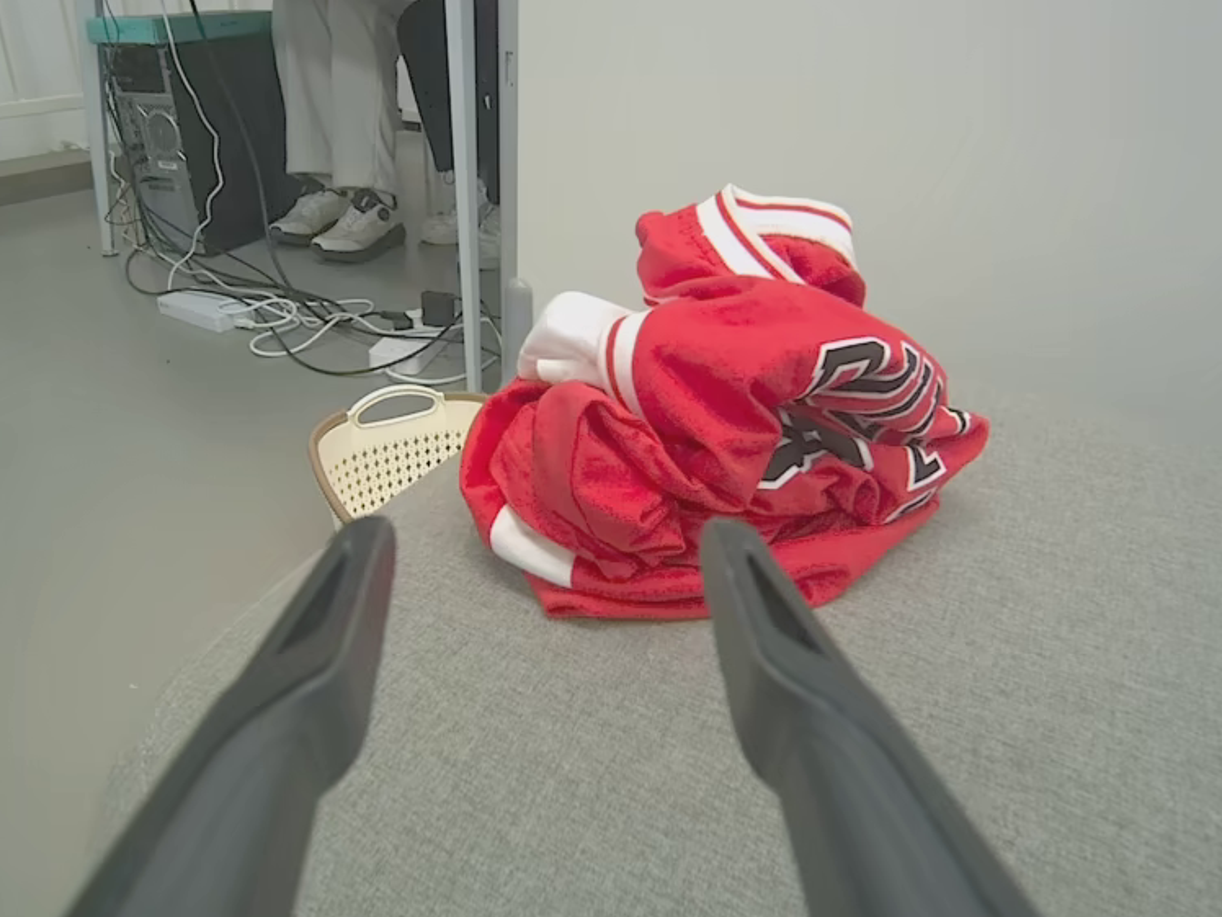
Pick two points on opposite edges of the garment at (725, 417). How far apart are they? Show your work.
True size ≈ 15.5 cm
Endpoints: (531, 583), (861, 303)
Size in the image = √((861 − 531)² + (583 − 303)²) = 433 px
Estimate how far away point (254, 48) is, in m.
1.78
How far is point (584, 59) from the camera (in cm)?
86.2
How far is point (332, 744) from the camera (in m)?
0.08
